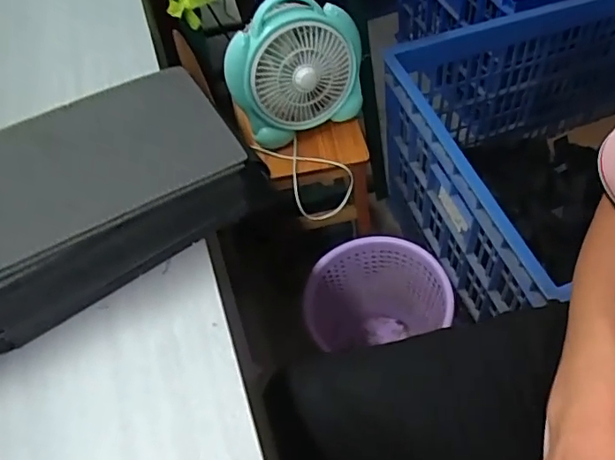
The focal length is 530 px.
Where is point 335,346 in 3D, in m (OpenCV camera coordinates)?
(0.066, 0.250, 1.155)

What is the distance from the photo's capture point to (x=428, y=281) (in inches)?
40.72

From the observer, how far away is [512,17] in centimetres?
105.0

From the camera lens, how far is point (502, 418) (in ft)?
1.542

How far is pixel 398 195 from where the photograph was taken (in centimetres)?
128.0

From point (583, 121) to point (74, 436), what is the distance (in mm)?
1487

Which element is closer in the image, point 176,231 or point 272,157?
point 176,231

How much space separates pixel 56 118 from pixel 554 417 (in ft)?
1.567

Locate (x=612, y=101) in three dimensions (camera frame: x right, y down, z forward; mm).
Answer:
(870, -370, 1391)

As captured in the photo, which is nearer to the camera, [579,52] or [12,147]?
[12,147]

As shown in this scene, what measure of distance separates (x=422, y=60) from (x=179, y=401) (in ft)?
2.851

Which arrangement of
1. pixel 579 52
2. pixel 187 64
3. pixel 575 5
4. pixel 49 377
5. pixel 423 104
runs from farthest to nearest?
pixel 579 52 > pixel 575 5 > pixel 423 104 > pixel 187 64 > pixel 49 377

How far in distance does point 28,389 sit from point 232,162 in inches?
9.31

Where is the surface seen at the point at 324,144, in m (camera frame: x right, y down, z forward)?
(0.037, -0.157, 0.983)

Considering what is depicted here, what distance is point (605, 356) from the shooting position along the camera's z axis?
0.327m

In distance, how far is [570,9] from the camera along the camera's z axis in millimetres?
1071

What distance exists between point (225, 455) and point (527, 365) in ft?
0.901

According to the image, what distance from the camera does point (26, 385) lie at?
463 mm

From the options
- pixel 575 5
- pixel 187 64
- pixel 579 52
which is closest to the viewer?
pixel 187 64

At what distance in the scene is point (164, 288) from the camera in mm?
501

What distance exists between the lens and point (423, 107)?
0.951m

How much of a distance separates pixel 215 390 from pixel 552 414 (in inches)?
10.20

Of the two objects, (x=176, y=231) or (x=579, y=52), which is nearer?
(x=176, y=231)
